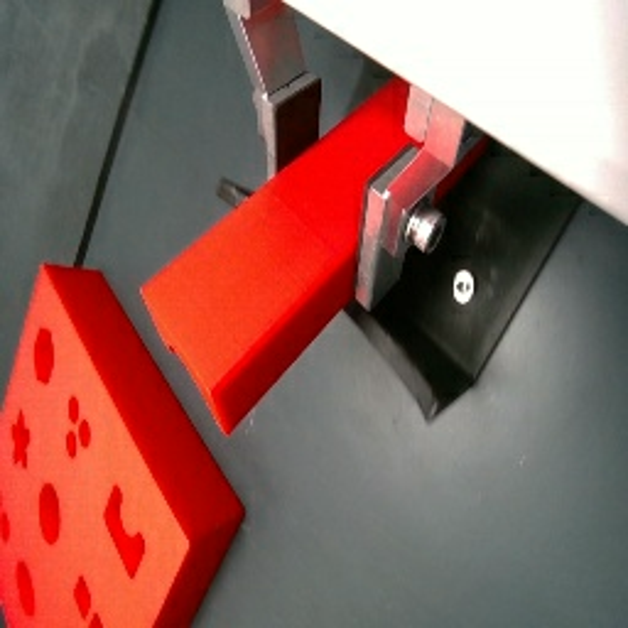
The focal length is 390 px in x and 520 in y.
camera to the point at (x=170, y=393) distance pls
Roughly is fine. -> 30 cm
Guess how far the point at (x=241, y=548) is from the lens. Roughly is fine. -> 26 cm
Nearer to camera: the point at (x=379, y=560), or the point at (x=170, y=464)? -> the point at (x=379, y=560)
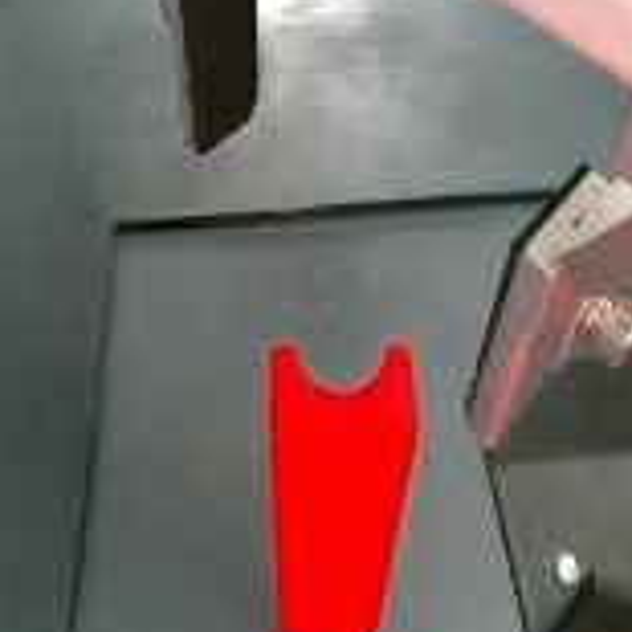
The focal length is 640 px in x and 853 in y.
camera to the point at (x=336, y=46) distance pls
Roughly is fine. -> 40 cm
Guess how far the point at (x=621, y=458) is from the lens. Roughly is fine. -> 33 cm
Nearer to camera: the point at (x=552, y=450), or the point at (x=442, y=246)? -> the point at (x=552, y=450)
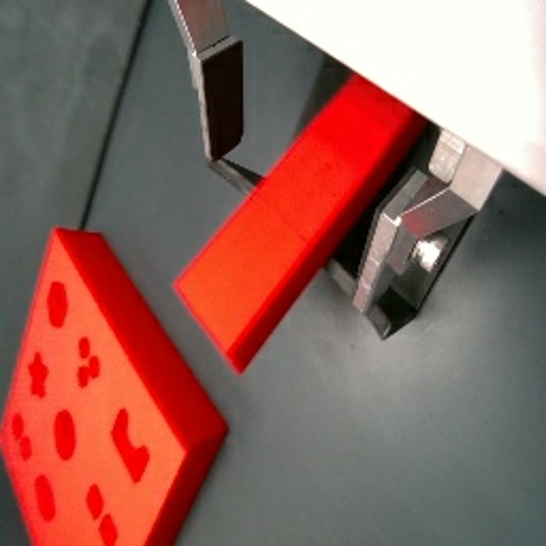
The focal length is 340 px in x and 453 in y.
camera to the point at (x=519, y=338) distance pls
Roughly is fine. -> 17 cm
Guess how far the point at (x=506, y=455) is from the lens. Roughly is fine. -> 18 cm
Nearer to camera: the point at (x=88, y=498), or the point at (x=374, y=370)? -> the point at (x=374, y=370)
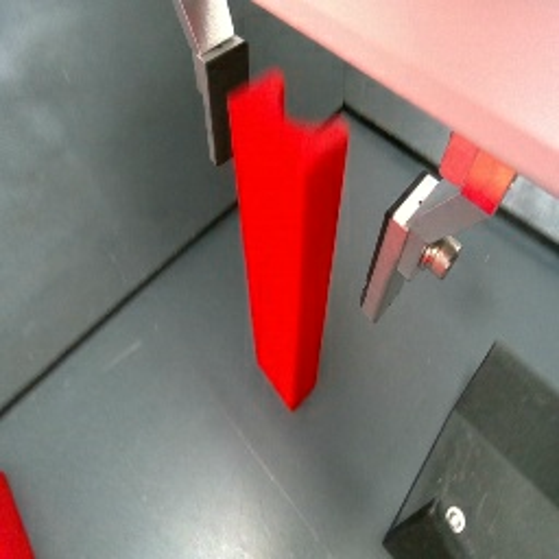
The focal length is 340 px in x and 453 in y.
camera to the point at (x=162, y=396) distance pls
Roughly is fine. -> 23 cm
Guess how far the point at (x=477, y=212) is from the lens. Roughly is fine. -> 8 cm
